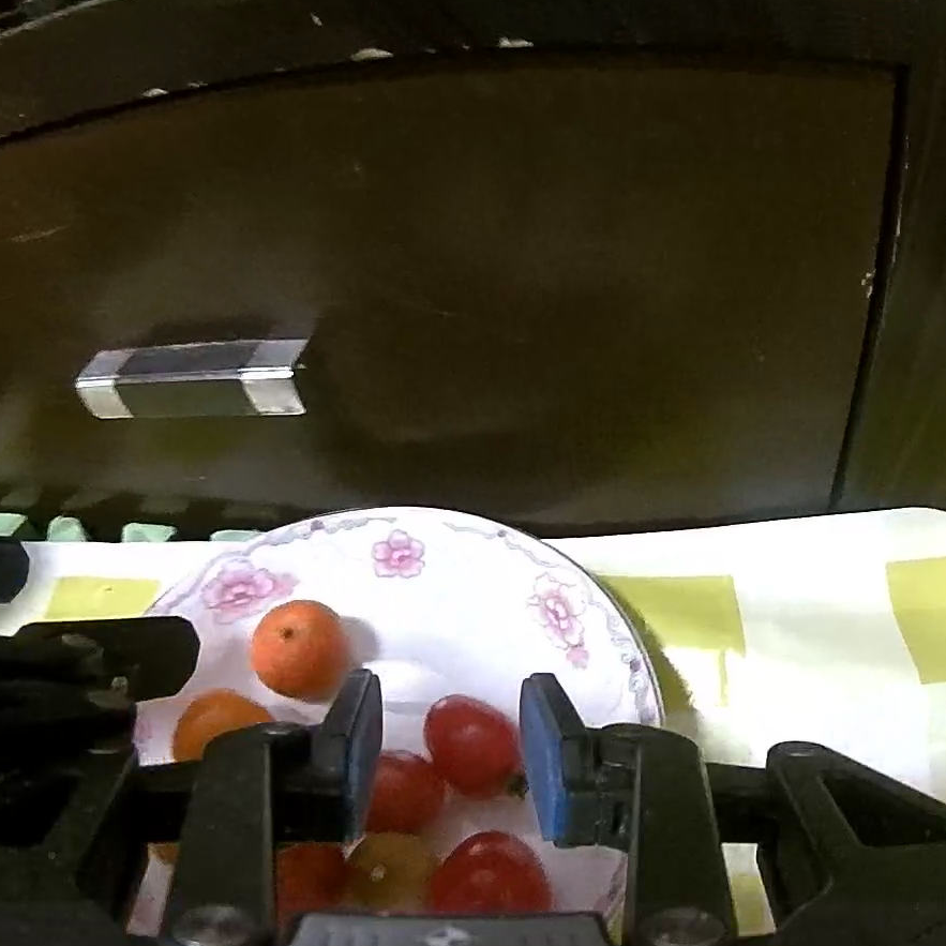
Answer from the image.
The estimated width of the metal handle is 27 mm.
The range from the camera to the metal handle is 265 mm.
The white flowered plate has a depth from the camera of 277 mm.
